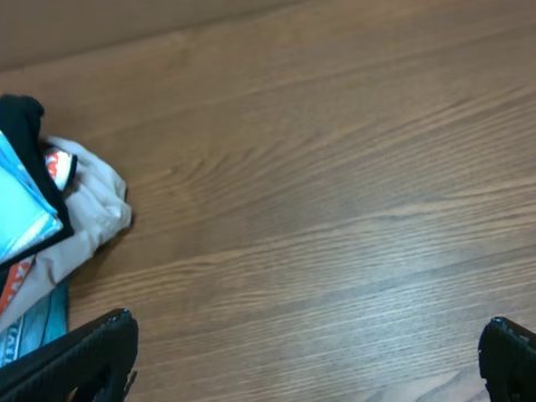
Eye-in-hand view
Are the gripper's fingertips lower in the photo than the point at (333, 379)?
No
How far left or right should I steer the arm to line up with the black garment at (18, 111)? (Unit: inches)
Left: 11.6 in
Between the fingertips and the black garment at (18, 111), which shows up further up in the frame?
The black garment at (18, 111)
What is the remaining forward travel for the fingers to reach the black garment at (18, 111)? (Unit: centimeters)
29.2 cm
